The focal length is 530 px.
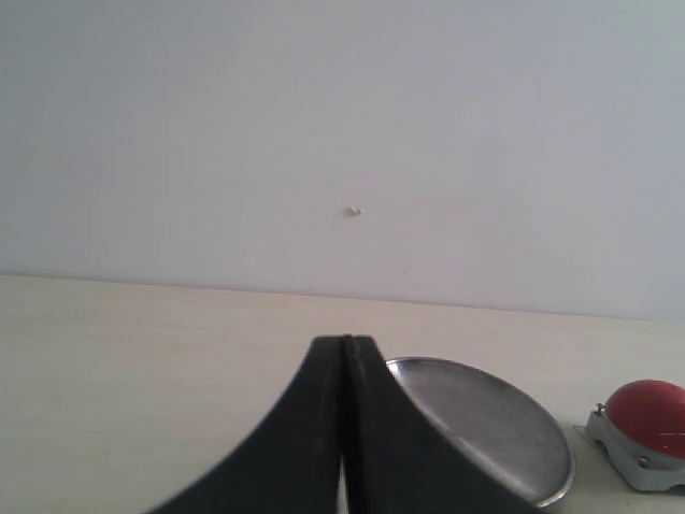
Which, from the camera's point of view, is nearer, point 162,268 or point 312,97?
point 312,97

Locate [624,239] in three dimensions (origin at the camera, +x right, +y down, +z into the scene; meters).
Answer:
(0.400, -0.026, 0.760)

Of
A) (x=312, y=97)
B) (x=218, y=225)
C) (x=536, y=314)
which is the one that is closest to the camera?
(x=312, y=97)

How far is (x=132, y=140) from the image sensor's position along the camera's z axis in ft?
2.00

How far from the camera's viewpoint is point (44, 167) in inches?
23.90

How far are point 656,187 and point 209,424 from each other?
0.66m

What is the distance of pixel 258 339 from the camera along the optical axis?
0.60 meters

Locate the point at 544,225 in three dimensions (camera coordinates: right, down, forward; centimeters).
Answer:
(27.9, -4.4, 73.3)

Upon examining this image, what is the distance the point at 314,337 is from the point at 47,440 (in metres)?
0.28

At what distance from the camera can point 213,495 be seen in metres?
0.06

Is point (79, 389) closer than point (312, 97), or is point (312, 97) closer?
point (79, 389)

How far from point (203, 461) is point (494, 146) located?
19.50 inches

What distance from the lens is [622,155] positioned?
706 mm

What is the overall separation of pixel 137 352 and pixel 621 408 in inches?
18.21

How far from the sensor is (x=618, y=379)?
64.2 cm

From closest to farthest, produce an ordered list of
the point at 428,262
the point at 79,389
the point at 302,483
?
the point at 302,483 < the point at 79,389 < the point at 428,262

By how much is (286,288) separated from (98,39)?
1.202ft

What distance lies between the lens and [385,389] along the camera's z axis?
9.2 centimetres

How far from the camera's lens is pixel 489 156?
679 mm

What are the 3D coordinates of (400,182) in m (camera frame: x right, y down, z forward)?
(0.075, -0.096, 0.676)

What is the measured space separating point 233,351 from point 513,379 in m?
0.31

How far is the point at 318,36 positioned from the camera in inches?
23.17

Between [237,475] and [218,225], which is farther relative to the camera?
[218,225]
